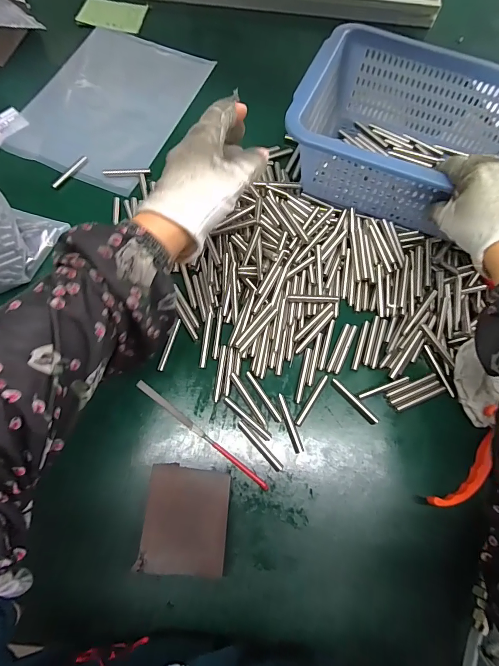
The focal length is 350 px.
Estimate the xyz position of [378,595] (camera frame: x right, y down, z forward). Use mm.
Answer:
(109, 222, 293)

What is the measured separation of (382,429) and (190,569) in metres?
0.212

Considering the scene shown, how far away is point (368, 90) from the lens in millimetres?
463

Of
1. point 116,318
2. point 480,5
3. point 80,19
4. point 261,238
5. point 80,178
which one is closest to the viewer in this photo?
point 116,318

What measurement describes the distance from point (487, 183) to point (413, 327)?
0.146m

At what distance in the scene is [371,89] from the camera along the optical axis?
46.2 cm

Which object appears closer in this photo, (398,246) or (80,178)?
(398,246)

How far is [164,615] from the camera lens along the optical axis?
280mm

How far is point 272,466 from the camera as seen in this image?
32.7 centimetres

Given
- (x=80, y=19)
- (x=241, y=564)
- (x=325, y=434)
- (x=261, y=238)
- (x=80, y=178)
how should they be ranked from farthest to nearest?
(x=80, y=19) > (x=80, y=178) > (x=261, y=238) > (x=325, y=434) > (x=241, y=564)

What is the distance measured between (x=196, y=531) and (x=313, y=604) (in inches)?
4.58

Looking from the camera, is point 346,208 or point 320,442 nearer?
point 320,442

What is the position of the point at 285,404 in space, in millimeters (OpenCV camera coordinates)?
(36, 72, 347)

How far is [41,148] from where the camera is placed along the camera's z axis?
1.499ft

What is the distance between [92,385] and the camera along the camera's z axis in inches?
9.32

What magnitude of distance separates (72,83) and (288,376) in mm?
517

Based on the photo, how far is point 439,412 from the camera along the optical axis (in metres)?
0.351

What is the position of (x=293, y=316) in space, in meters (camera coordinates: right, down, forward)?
(0.047, -0.018, 0.372)

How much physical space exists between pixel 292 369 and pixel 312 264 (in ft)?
0.393

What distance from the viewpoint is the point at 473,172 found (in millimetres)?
284

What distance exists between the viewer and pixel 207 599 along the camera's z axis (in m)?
0.289

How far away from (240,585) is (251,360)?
196 mm

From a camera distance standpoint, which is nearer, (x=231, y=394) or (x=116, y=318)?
(x=116, y=318)
